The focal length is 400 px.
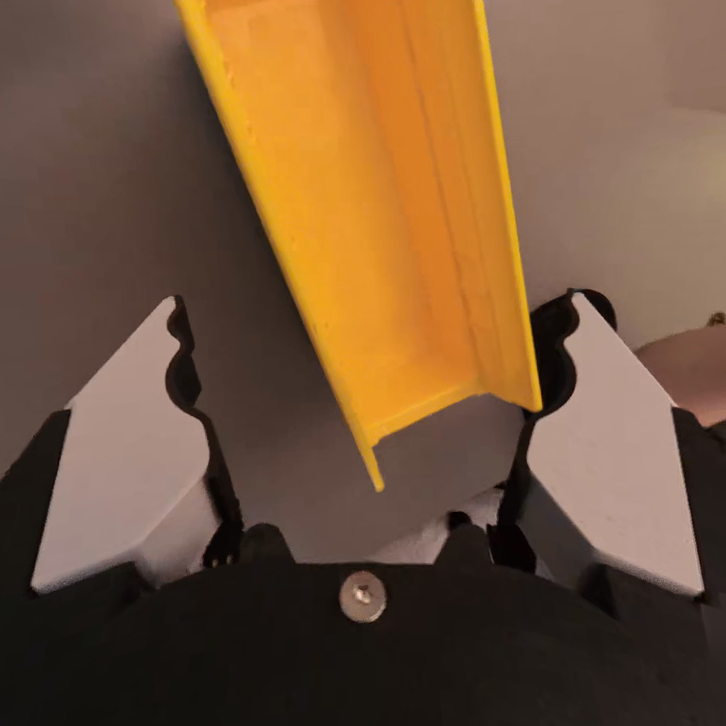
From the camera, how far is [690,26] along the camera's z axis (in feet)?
1.126

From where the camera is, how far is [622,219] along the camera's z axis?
1.348 feet

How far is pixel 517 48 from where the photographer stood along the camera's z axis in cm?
30.9

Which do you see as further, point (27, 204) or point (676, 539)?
point (27, 204)

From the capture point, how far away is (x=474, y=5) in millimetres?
135

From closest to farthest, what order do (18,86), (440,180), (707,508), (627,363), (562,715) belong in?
(562,715)
(707,508)
(627,363)
(440,180)
(18,86)

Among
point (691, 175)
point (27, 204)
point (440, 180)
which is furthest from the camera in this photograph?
point (691, 175)

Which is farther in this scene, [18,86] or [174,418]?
[18,86]

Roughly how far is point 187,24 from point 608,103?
15.78 inches

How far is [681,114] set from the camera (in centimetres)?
37.9

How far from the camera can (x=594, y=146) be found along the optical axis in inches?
14.43

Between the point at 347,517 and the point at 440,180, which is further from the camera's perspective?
the point at 347,517

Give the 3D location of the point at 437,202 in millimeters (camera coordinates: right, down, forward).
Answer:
(44, -94, 223)

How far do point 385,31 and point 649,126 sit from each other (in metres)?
0.343

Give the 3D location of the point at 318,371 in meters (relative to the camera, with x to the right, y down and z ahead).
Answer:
(-0.042, 0.007, 0.383)

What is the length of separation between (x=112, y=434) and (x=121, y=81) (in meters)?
0.287

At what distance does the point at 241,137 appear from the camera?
14.2 cm

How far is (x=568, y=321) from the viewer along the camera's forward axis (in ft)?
0.356

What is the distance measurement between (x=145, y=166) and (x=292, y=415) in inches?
9.47

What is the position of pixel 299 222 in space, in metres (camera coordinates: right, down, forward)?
(-0.041, -0.091, 0.250)

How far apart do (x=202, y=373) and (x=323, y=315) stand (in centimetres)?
13.8

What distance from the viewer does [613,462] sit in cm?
7.2

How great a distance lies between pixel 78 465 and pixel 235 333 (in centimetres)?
27.9
